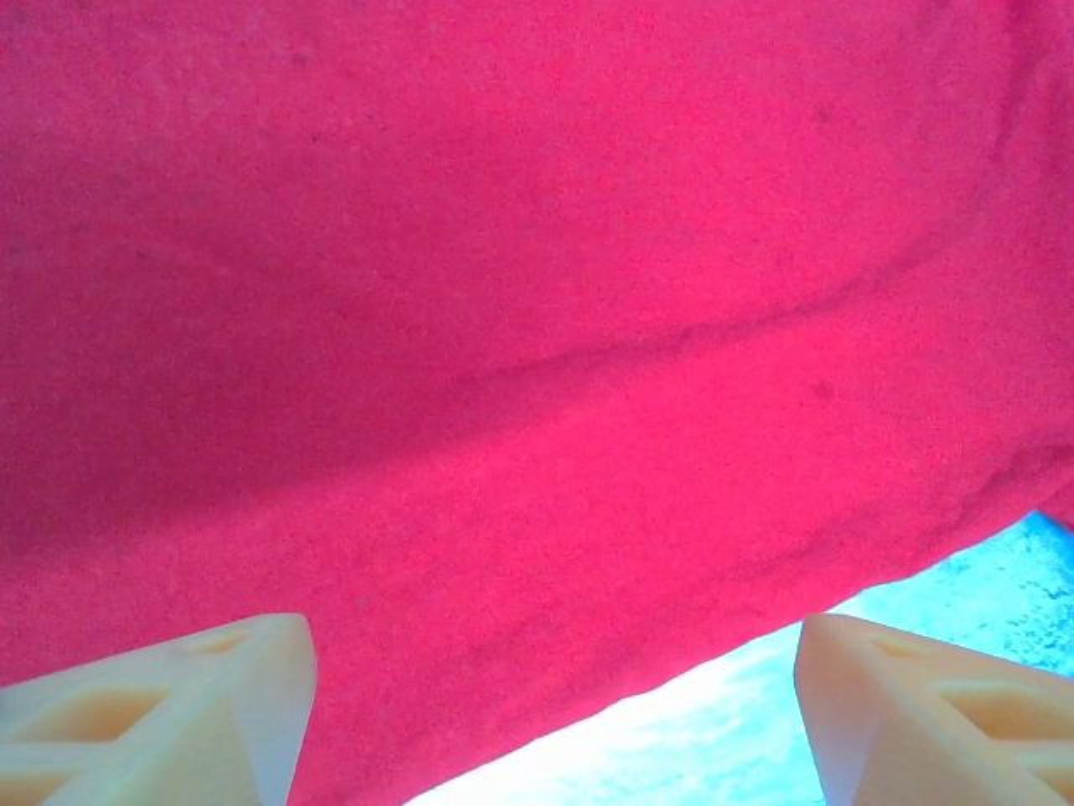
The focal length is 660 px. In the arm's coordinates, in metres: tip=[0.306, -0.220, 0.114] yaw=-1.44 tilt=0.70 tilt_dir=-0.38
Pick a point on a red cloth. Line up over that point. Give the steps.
Red cloth: pixel (542, 345)
Spot straight below the gripper: (422, 579)
Error right in the picture ≈ 0.034 m
Error up in the picture ≈ 0.069 m
Picture right, in the arm's axes = (cos(yaw), sin(yaw)) = (cos(-1.44), sin(-1.44)) = (0.130, -0.991)
Picture up, in the arm's axes = (-sin(yaw), cos(yaw)) = (0.991, 0.130)
Move = error right × picture right + error up × picture up = 0.034 × (0.130, -0.991) + 0.069 × (0.991, 0.130) = (0.073, -0.025) m
Goal = tip + move = (0.306, -0.220) + (0.073, -0.025) = (0.379, -0.245) m
Distance to move = √(0.073² + (-0.025)²) = 0.077 m
Lined up before moving (within 0.02 m)? 0.077 ≥ 0.02, so no
